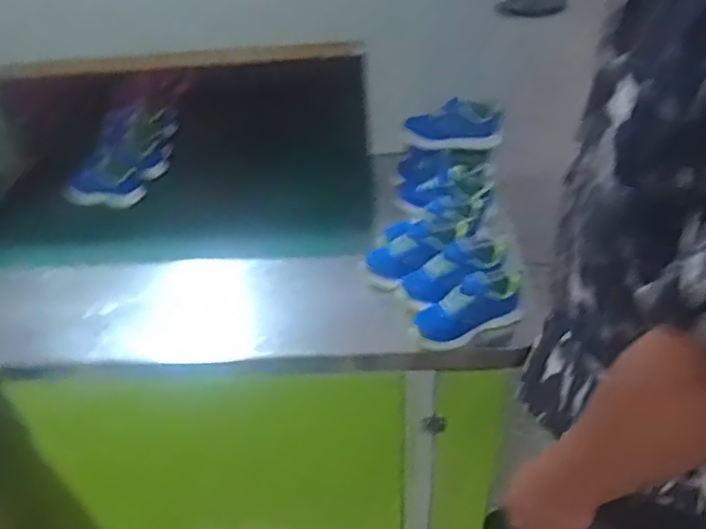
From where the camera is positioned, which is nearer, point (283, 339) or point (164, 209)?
point (283, 339)

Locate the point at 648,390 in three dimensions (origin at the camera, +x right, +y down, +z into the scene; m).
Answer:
(0.225, 0.096, 0.537)

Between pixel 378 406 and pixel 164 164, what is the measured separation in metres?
0.727

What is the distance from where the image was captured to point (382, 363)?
1007mm

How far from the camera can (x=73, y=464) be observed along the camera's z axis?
1213mm

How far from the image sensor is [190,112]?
145.6cm

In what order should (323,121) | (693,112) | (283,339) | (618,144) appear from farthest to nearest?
(323,121)
(283,339)
(618,144)
(693,112)

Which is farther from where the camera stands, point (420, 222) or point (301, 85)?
point (301, 85)

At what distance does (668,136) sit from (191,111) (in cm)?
115.5

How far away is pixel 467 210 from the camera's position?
118.1cm

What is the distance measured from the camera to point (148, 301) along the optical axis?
1.123m

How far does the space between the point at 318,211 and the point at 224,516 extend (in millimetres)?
653

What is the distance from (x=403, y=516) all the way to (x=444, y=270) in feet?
1.813

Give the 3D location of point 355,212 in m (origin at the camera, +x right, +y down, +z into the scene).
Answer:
(0.005, -0.111, 1.466)

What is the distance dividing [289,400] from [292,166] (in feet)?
1.745

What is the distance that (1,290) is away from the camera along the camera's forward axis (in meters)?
1.187

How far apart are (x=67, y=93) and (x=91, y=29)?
0.503 feet

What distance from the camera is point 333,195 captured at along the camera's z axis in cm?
145.9

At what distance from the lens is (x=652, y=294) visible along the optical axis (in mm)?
491

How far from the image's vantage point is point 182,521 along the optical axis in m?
1.310

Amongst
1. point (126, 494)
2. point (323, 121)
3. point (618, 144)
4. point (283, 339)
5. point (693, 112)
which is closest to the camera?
point (693, 112)

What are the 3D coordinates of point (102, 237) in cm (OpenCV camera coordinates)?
(-51.4, -5.6, 137.6)

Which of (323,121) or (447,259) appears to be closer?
(447,259)
